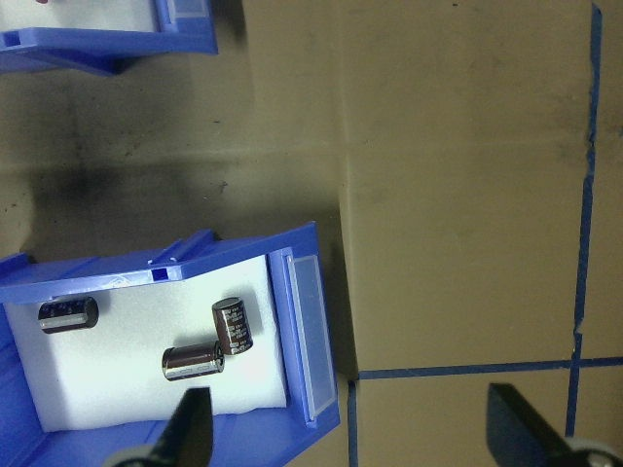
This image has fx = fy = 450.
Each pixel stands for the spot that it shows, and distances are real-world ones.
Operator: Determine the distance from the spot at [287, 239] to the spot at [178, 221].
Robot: 13.0 centimetres.
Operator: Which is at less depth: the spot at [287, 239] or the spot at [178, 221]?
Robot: The spot at [287, 239].
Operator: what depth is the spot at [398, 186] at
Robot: 43.8 centimetres.
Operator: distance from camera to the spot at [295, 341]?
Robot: 39.9 centimetres.
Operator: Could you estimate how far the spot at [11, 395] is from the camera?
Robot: 42.3 centimetres.
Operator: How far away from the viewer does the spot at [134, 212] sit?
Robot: 44.5 centimetres.
